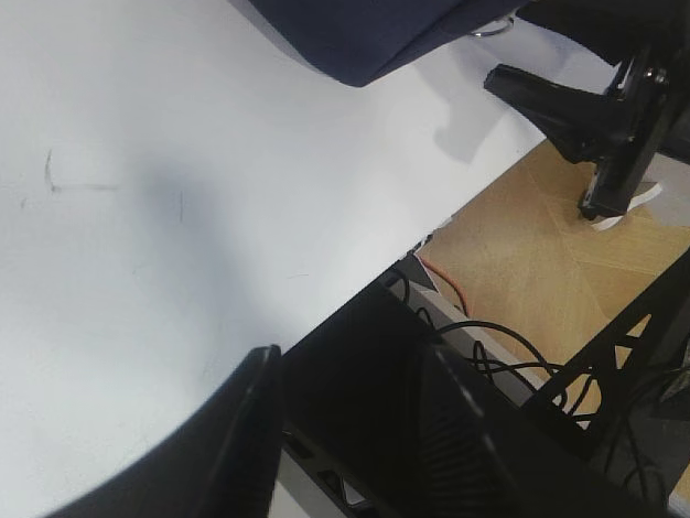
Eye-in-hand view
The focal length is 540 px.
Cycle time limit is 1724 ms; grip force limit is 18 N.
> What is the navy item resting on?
The white tabletop
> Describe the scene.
A worn white tabletop fills much of the view, with a dark navy item at its top edge and a black gripper-like device at the upper right. Below the table edge there is a wooden floor with loose cables. Blurry dark gripper fingers show at the bottom of the photo.
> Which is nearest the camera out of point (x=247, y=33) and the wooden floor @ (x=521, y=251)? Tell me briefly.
Point (x=247, y=33) is nearer the lens.
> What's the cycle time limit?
1724 ms
